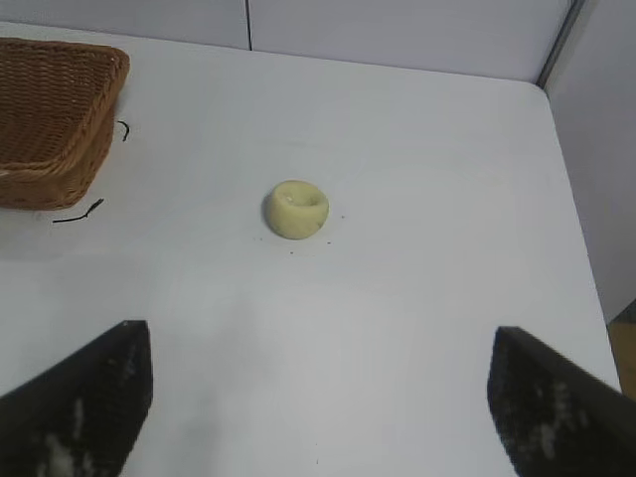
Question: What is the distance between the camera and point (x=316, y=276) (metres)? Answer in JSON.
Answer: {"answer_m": 0.449}

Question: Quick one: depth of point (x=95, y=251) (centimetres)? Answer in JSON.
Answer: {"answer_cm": 45.1}

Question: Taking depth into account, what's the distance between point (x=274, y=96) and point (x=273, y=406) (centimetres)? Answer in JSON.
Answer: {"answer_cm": 37.0}

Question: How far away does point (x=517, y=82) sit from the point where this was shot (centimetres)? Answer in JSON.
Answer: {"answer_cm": 64.1}

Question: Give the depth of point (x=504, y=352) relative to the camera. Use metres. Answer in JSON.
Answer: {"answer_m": 0.112}

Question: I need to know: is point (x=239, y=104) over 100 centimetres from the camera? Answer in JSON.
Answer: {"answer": false}

